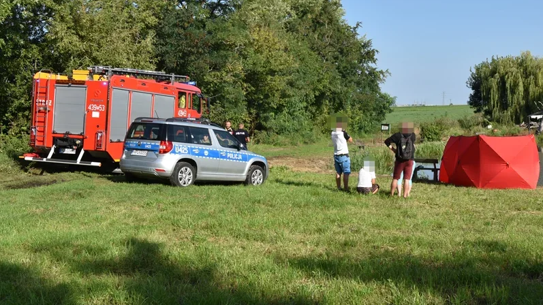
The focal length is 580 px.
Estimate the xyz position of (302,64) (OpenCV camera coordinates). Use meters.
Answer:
(2.25, -6.29, 41.42)

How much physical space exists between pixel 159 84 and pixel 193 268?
530 inches

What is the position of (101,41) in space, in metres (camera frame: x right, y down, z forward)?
(-6.27, -4.10, 22.18)

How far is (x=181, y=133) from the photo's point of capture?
14.1 metres

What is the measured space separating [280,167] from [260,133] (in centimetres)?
1597

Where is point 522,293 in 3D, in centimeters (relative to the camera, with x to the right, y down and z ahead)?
(206, 116, 463)

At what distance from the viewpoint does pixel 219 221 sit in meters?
8.45

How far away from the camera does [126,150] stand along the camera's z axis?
14.3 m

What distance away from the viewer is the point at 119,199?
1147 cm

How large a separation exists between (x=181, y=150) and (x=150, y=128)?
92 cm

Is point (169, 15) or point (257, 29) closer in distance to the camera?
point (169, 15)

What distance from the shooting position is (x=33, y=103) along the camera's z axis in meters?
17.8

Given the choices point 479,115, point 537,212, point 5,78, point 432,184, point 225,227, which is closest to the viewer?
point 225,227

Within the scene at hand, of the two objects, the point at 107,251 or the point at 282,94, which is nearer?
the point at 107,251

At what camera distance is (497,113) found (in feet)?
176

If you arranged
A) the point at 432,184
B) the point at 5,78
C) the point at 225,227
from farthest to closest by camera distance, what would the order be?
1. the point at 5,78
2. the point at 432,184
3. the point at 225,227

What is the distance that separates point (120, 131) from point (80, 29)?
643 centimetres

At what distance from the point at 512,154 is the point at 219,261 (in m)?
10.4

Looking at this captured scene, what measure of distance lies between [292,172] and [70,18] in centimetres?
961

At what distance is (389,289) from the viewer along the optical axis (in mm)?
4864

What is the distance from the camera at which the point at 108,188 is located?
13.1m

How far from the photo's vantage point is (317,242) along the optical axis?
276 inches

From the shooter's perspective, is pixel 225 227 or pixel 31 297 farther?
pixel 225 227
